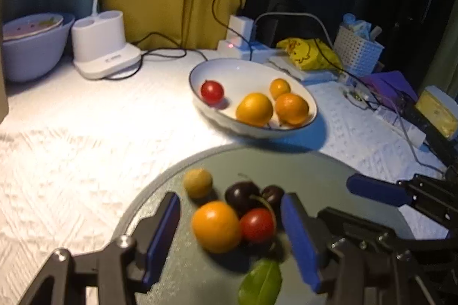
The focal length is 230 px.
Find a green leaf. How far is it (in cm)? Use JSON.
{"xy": [259, 290], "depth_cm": 13.6}
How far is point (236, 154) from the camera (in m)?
0.239
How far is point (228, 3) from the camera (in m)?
0.381
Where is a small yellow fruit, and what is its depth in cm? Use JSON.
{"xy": [254, 110], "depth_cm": 24.0}
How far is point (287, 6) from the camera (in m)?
0.562
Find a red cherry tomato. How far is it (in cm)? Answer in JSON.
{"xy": [213, 92], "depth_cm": 27.6}
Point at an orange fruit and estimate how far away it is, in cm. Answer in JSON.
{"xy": [215, 222], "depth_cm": 14.4}
